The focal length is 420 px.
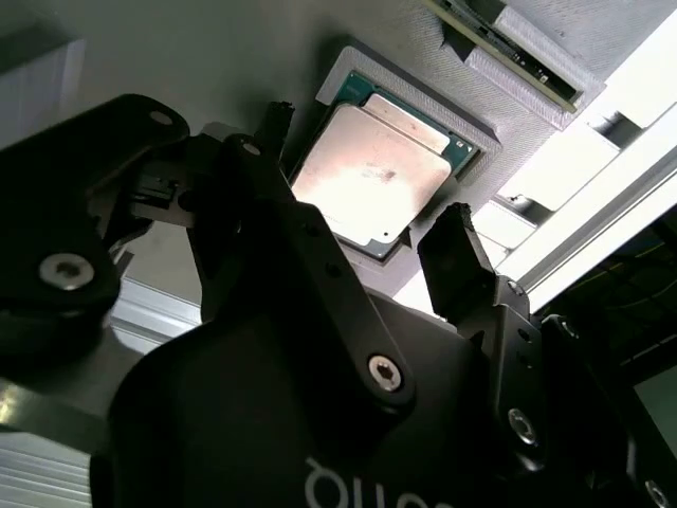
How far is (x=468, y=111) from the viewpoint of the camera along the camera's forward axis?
134mm

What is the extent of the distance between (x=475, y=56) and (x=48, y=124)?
13.1cm

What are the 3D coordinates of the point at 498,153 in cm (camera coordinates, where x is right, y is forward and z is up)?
(5.1, 13.0, 3.1)

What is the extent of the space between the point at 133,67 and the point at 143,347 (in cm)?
15.6

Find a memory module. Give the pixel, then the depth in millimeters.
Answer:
(508, 48), 104 millimeters

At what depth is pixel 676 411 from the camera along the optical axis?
98.2cm

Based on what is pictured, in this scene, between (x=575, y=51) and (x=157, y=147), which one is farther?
(x=575, y=51)

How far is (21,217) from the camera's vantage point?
63 mm

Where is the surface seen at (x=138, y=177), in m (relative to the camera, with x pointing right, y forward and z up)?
(-0.044, 0.093, 0.017)

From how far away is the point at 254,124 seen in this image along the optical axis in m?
0.14

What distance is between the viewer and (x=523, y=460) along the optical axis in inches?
2.74

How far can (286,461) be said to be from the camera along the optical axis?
5.8cm

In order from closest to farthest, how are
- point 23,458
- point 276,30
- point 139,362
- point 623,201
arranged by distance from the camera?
point 139,362, point 276,30, point 623,201, point 23,458

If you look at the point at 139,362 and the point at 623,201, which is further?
the point at 623,201

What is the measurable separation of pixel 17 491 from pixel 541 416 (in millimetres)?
478

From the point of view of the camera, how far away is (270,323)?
0.08 meters

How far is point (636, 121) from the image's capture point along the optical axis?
0.14m

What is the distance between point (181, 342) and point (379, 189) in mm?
89
